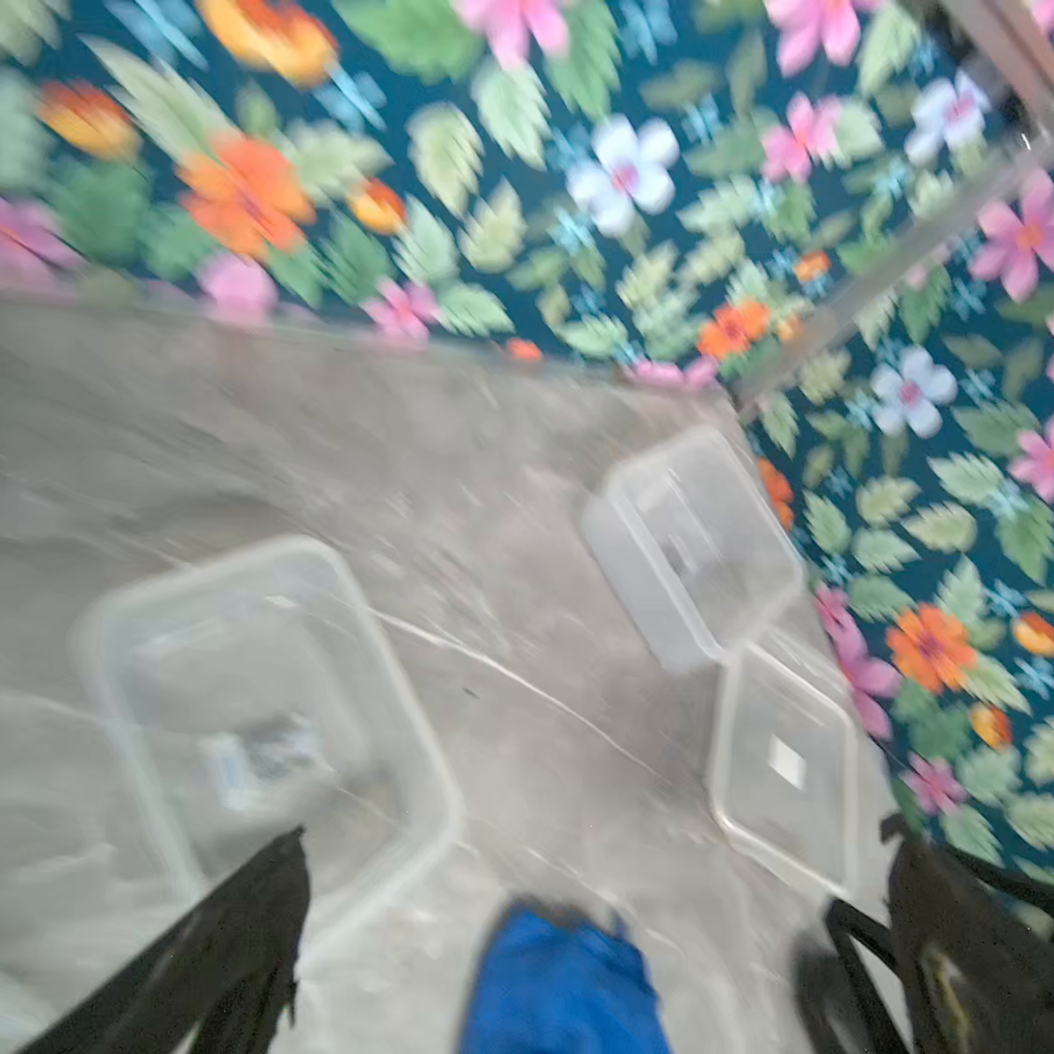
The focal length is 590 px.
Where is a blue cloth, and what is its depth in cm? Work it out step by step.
Position in the image: (565, 997)
Edge pixels: (477, 981), (648, 981)
Apparent span = 648 − 477 = 171 px
Real span ≈ 10.9 cm
Distance = focal length × real span ÷ apparent span = 590 × 10.9 ÷ 171 = 37.6 cm
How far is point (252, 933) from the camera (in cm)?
7.8
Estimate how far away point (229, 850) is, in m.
0.301
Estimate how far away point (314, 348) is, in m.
0.449
